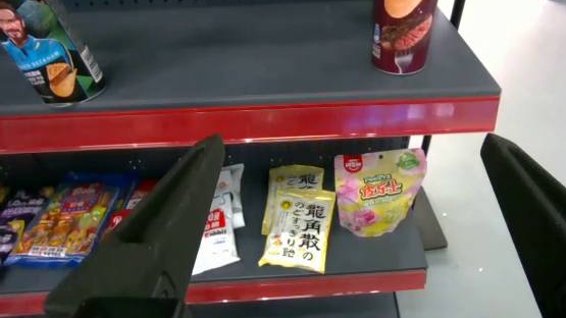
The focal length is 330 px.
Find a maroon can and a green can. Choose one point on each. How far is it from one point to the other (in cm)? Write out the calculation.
Maroon can: at (405, 19), depth ≈ 34.4 cm
Green can: at (51, 40), depth ≈ 31.3 cm
Difference in the image plane ≈ 34.4 cm
Depth difference = 34.4 - 31.3 = 3.1 cm
Total distance = √(difference in the image plane² + depth difference²) = √(34.4² + 3.1²) = 34.5 cm
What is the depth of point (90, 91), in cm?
35.9
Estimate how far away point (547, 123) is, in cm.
187.7
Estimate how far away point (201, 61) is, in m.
0.423
